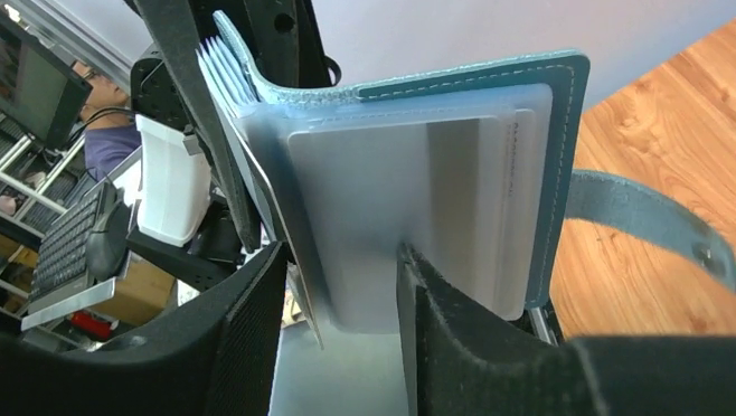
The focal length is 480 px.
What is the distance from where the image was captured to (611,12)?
61.6cm

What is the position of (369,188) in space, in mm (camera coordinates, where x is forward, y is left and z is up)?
(136, -1, 6)

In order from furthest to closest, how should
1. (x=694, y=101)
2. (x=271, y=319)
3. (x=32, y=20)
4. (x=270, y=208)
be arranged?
(x=32, y=20) > (x=694, y=101) > (x=270, y=208) > (x=271, y=319)

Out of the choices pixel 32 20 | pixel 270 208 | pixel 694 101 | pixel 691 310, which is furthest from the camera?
pixel 32 20

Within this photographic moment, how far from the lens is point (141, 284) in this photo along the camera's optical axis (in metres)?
3.84

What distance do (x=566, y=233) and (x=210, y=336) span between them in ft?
1.83

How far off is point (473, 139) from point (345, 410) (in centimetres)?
61.2

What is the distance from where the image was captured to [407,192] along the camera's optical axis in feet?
0.45

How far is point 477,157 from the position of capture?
12.9 cm

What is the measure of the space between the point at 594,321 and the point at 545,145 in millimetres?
420

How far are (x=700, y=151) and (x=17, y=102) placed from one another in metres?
0.86

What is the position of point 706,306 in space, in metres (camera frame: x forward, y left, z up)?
(0.422, -0.295, -0.086)

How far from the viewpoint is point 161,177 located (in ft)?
1.33

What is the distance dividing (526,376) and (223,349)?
5.0cm

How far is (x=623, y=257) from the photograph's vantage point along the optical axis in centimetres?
50.3

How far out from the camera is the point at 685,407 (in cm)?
3.1

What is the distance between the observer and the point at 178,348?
0.07 m

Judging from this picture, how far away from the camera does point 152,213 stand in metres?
0.45

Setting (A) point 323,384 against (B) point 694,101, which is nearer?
(B) point 694,101

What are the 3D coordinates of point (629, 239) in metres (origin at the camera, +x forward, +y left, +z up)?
(0.510, -0.276, -0.033)

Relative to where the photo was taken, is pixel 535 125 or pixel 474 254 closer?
pixel 535 125

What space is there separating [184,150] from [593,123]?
52.7 centimetres
